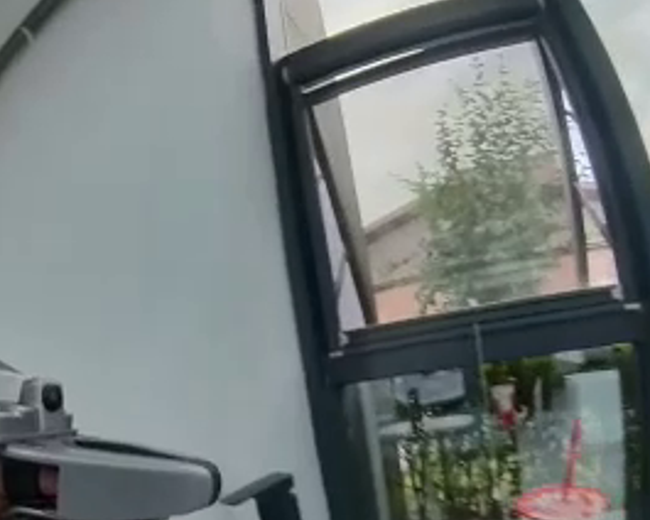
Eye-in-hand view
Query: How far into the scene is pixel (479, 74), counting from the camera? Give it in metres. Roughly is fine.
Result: In camera coordinates, pixel (479, 74) has a depth of 0.93 m.
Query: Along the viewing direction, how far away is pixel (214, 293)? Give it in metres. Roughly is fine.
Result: The camera sees pixel (214, 293) at a depth of 0.72 m.
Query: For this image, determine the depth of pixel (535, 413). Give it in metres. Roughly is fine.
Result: Pixel (535, 413) lies at roughly 0.80 m from the camera.
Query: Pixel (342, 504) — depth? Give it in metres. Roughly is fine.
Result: The distance between the camera and pixel (342, 504) comes out to 0.76 m.
